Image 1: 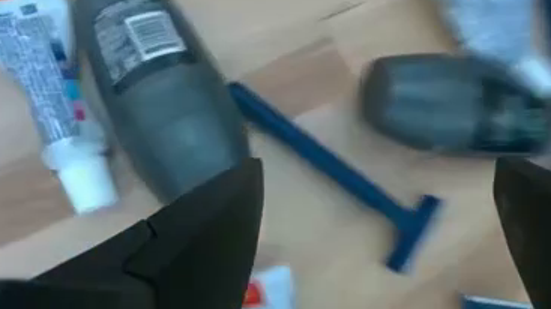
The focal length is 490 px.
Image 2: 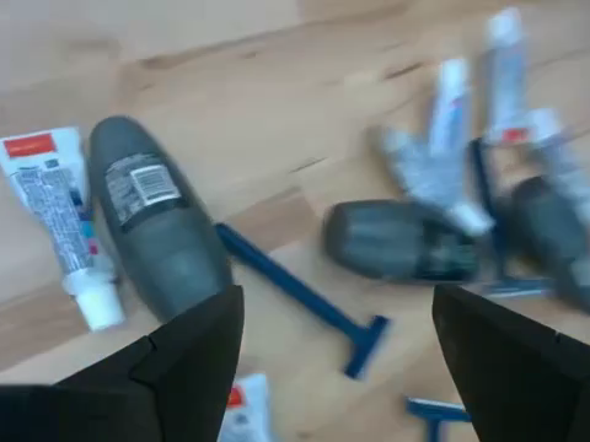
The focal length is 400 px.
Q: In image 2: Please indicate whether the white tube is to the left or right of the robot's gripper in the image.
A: left
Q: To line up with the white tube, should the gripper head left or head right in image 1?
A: left
